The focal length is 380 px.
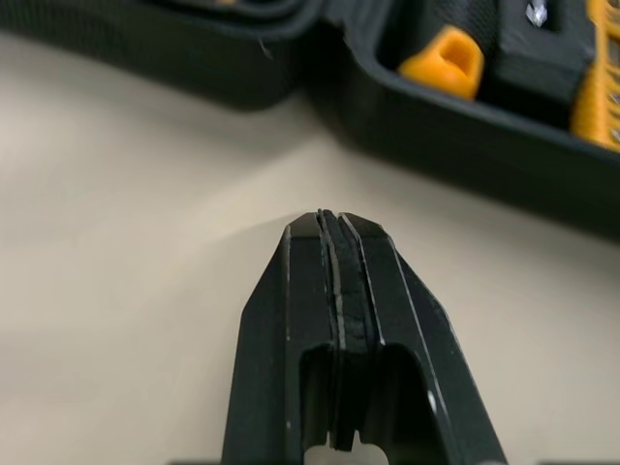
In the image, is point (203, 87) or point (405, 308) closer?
point (405, 308)

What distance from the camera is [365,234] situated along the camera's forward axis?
7.3cm

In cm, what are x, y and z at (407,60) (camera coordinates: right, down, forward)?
(2.6, -4.6, 10.3)

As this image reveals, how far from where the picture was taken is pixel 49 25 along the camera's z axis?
10.5cm

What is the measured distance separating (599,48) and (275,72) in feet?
0.309

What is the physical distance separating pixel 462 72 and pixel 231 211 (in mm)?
71

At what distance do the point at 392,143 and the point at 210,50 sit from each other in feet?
0.172

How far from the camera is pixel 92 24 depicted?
0.100m

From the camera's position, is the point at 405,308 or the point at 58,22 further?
the point at 58,22

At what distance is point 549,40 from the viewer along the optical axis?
0.338 ft

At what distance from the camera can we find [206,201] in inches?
4.01

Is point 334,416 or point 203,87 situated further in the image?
point 203,87

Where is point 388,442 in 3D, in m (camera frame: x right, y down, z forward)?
(0.013, 0.034, 0.061)

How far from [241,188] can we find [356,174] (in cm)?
3.3

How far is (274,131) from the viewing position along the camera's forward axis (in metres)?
0.114

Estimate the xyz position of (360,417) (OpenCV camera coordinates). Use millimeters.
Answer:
(8, 31, 63)

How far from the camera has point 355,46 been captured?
0.290 ft

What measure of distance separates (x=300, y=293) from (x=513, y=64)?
3.45 inches

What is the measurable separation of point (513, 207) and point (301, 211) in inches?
2.50

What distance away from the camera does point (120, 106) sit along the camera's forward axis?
0.109 m

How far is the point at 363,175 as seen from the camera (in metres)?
0.111
